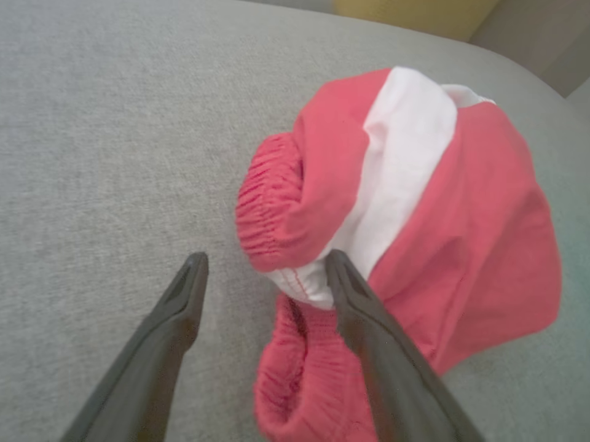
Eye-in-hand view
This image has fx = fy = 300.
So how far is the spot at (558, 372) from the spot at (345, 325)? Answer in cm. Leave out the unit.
17.7

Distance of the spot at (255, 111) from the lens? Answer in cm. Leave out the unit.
18.6

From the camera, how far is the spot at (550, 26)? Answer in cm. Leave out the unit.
60.2

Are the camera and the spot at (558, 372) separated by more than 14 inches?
no

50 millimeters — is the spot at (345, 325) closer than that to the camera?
no

